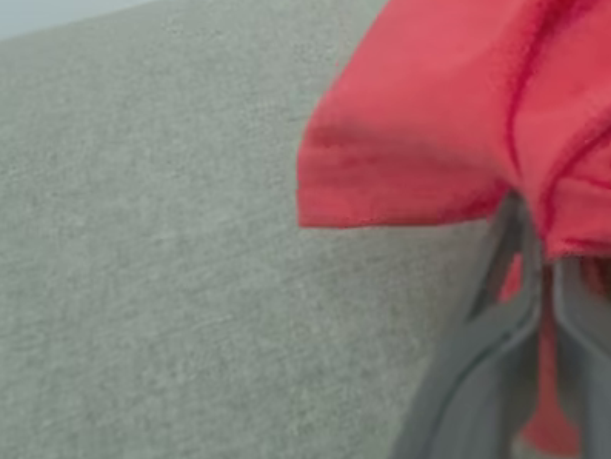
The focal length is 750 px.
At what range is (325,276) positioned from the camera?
192 mm

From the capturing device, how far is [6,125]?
11.29 inches

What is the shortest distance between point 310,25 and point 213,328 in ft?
0.484

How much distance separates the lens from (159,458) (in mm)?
171

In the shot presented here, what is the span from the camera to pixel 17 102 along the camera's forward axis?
0.978 ft

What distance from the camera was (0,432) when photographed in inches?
7.41

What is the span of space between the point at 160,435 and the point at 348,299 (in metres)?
0.048

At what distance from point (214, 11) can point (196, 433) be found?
0.207m

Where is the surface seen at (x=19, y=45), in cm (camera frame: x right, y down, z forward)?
(-11.2, -7.5, 34.3)

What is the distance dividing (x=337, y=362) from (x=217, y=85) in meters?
0.132

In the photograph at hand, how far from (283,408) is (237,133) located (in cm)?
10.3

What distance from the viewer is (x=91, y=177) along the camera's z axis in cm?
24.8

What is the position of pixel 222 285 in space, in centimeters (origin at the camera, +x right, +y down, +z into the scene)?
(-1.9, 1.4, 20.0)

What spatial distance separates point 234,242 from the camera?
0.688 feet

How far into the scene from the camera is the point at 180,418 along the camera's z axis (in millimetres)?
176

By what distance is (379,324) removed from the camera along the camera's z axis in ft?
0.584

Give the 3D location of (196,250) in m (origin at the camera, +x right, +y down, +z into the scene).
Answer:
(-0.027, 0.005, 0.211)
